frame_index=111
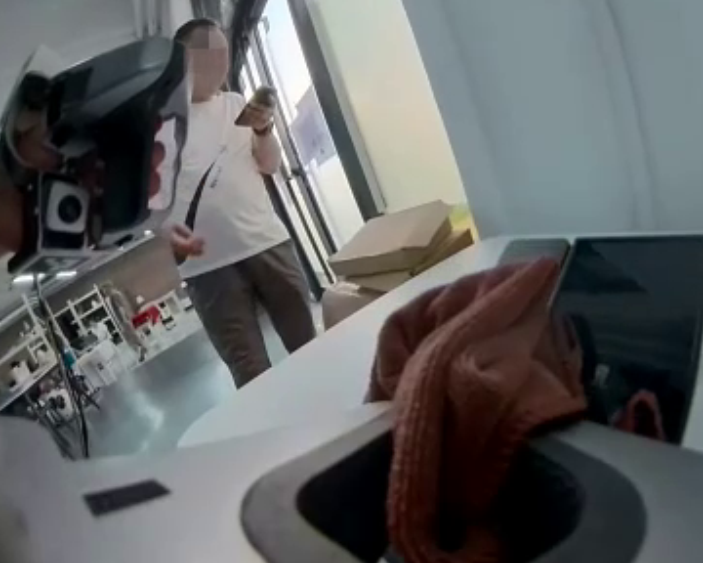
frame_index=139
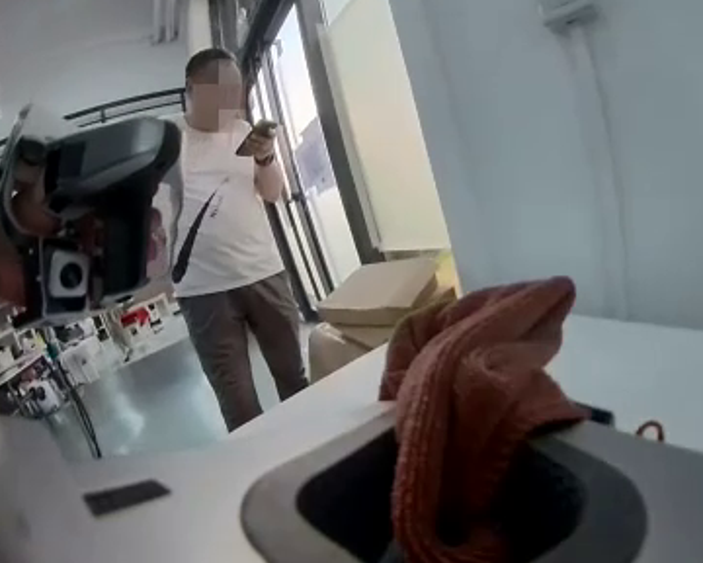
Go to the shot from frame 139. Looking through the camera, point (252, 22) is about 1737 millimeters away.
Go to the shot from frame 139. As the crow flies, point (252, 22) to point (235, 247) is 1901 millimeters.
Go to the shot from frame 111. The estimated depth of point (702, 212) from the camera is 224 millimeters.
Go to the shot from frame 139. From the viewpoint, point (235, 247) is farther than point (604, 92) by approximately 749 millimeters.
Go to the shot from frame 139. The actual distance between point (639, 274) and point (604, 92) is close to 296 millimeters.
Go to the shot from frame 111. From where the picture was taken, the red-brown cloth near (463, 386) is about 76 millimeters away.
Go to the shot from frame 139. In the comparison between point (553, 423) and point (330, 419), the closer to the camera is point (553, 423).
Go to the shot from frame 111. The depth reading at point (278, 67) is 1744 millimeters.
